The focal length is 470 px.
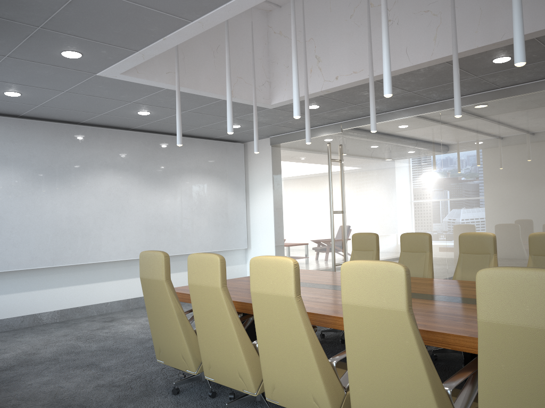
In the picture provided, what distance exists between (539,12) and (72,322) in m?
8.06

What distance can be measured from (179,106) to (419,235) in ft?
11.6

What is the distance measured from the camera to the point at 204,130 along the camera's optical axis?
962 centimetres

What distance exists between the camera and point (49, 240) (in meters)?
7.95

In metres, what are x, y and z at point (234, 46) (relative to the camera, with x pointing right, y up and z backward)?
(-0.57, 2.37, -7.10)

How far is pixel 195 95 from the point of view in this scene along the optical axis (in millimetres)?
6925

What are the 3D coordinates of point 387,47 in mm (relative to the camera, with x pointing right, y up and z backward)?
(931, 1272, -3829)

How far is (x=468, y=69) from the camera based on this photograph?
6.13 meters

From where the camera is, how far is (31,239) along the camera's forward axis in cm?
775

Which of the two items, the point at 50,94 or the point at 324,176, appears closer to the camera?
the point at 50,94

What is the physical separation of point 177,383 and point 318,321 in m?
1.72

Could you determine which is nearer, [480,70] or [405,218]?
[480,70]

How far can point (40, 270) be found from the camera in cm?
803

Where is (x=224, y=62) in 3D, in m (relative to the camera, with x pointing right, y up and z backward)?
(-0.71, 2.09, -6.94)

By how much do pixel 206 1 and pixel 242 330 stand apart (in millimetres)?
2720

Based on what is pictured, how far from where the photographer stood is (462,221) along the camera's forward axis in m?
7.59

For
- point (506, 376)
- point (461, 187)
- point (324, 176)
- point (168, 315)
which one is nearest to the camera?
point (506, 376)

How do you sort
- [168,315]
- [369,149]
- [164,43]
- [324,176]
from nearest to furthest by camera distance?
[168,315], [164,43], [369,149], [324,176]

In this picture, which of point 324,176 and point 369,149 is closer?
point 369,149

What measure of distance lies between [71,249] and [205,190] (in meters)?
3.11

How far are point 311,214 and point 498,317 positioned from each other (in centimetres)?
766

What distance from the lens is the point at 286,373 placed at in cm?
336

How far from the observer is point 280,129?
9.81 meters
